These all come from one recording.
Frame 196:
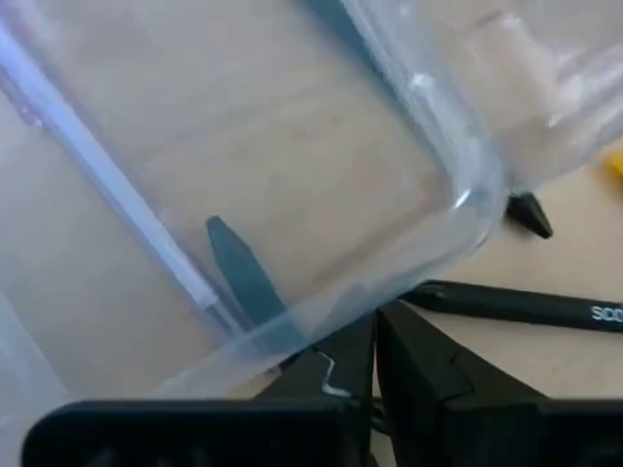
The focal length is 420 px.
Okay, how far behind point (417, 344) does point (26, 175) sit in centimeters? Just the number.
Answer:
6.8
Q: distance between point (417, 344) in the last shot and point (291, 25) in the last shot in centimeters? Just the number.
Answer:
13.1
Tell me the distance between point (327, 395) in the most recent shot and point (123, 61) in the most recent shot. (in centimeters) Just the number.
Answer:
13.7
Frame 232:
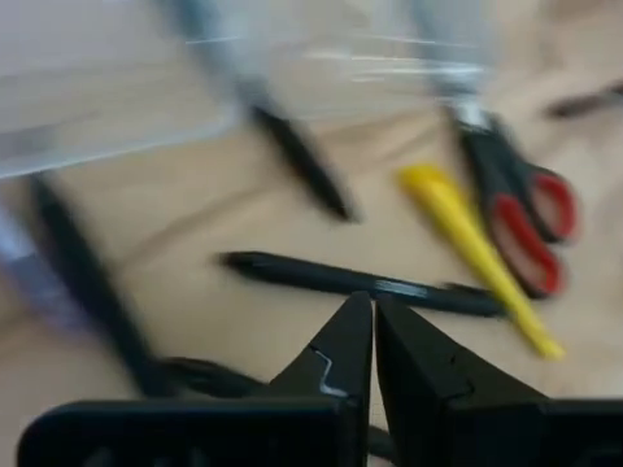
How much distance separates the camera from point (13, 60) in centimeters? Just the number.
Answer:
14.2
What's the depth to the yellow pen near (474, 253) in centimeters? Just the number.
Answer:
22.9
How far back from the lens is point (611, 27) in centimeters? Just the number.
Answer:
38.4
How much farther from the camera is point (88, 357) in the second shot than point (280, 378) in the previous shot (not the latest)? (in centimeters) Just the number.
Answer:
8.1
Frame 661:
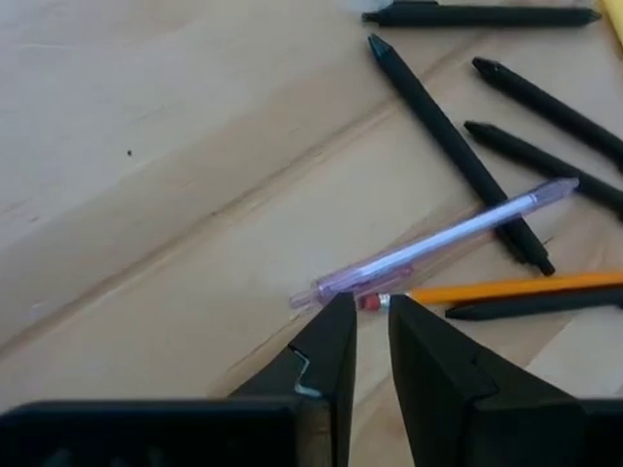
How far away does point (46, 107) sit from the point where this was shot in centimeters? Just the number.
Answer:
18.6
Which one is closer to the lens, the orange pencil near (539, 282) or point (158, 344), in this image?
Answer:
point (158, 344)
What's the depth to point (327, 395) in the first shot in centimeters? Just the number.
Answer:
5.8
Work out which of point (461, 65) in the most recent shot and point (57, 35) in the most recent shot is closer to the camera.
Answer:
point (57, 35) in the most recent shot
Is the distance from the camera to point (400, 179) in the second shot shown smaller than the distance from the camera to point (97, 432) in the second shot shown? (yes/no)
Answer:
No
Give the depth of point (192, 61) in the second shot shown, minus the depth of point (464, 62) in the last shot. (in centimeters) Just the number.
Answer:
-6.6
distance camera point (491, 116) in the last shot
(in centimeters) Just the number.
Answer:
24.0
